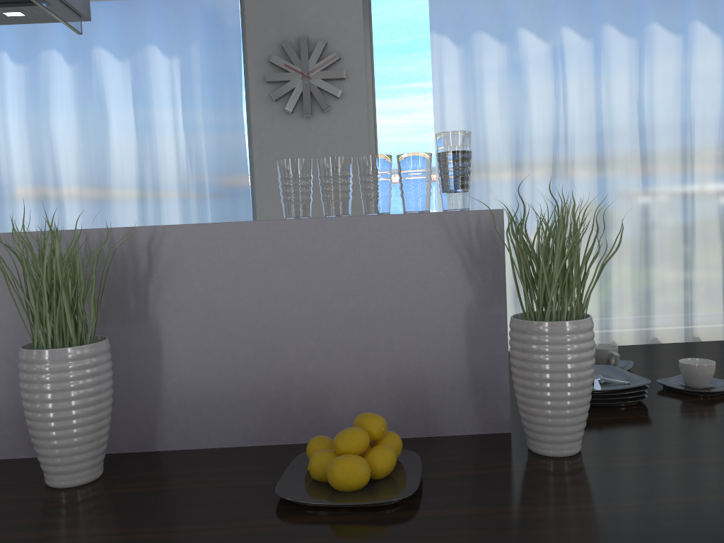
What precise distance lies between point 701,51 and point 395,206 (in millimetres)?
2257

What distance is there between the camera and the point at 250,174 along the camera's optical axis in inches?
170

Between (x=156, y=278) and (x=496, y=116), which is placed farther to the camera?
(x=496, y=116)

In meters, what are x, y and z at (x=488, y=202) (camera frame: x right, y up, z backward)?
(0.84, 0.46, -4.19)

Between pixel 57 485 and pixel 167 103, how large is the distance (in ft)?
11.3

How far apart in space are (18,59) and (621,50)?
3.92 m

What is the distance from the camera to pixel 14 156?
412 centimetres

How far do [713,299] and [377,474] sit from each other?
3.97 meters

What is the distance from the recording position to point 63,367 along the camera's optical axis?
1.04 meters

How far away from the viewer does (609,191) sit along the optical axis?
13.8 feet

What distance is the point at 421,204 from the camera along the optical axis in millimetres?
1248

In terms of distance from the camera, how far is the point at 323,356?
1.24 m

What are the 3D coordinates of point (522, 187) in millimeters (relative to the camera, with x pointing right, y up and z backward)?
(1076, 565, -4194)

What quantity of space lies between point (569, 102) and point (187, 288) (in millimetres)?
3597

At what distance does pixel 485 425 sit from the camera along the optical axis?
1.25m

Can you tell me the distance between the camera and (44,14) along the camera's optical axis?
2057 millimetres

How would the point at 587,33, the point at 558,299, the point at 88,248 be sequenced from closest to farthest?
the point at 558,299 < the point at 88,248 < the point at 587,33

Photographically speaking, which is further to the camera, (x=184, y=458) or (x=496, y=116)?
(x=496, y=116)

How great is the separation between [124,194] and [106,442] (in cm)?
331

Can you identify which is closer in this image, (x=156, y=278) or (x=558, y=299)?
(x=558, y=299)

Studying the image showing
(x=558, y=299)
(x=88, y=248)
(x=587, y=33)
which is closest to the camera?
(x=558, y=299)

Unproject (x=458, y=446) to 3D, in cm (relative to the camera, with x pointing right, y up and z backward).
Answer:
(18, -33, -119)

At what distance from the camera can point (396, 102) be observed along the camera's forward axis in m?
4.32
